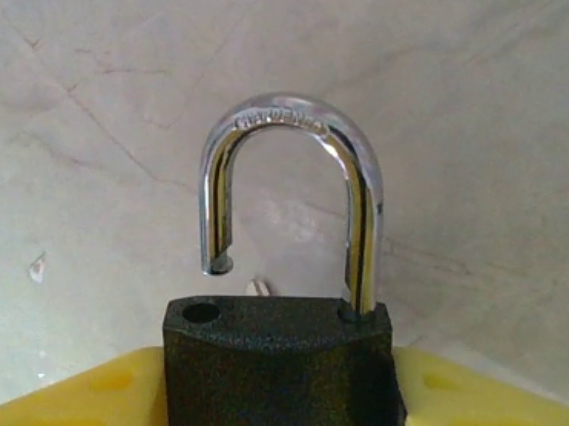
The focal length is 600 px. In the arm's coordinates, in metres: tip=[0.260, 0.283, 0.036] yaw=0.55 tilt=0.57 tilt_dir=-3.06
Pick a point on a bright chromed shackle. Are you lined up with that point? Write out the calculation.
Bright chromed shackle: pixel (290, 176)
Spot straight below the gripper: (276, 382)
Error right in the image ≈ -0.010 m, after correcting for the viewing angle (in raw pixels, the point is right of the landing spot)
Error up in the image ≈ 0.026 m
Image right, in the arm's axes = (cos(yaw), sin(yaw)) = (cos(0.55), sin(0.55)) = (0.853, 0.523)
Image up, in the arm's axes = (-sin(yaw), cos(yaw)) = (-0.523, 0.853)
Move = error right × image right + error up × image up = -0.010 × (0.853, 0.523) + 0.026 × (-0.523, 0.853) = (-0.022, 0.017) m
Goal = tip + move = (0.260, 0.283) + (-0.022, 0.017) = (0.238, 0.300) m
Distance to move = √((-0.022)² + 0.017²) = 0.028 m
Lined up (within 0.02 m)? 0.028 ≥ 0.02, so no
